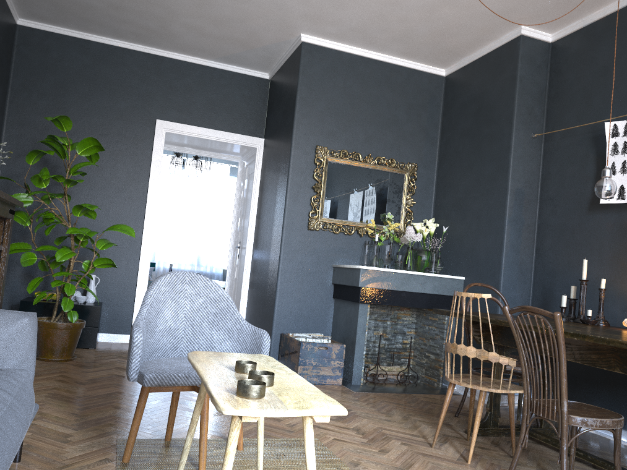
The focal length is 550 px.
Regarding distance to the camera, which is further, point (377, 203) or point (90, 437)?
point (377, 203)

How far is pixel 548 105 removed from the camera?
176 inches

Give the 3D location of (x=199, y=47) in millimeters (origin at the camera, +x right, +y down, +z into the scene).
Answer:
(-1134, -1870, 5495)

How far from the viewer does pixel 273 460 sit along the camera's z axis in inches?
97.3

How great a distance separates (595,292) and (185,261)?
25.0 feet

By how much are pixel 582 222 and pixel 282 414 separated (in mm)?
3443

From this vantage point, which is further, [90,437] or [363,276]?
[363,276]

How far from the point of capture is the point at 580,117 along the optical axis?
4.13 metres

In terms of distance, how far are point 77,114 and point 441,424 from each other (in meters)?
4.46

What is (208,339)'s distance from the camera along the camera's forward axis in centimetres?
266

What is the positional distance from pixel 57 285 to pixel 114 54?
102 inches

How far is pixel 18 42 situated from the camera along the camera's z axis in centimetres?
525

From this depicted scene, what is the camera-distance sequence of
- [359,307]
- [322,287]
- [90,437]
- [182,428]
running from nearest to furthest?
1. [90,437]
2. [182,428]
3. [359,307]
4. [322,287]

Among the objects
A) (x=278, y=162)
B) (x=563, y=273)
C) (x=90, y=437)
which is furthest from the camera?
(x=278, y=162)

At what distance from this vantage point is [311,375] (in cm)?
429

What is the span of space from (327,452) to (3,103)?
4451mm

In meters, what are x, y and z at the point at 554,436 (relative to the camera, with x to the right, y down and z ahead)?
(1.51, 1.27, 3.42)

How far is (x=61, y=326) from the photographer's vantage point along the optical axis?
4.15 m

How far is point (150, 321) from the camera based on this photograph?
2.46m

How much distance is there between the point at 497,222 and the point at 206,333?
2.73m

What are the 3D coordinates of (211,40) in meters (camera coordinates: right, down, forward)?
(-0.98, -1.87, 5.30)

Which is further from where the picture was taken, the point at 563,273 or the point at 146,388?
the point at 563,273

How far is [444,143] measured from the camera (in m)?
5.33
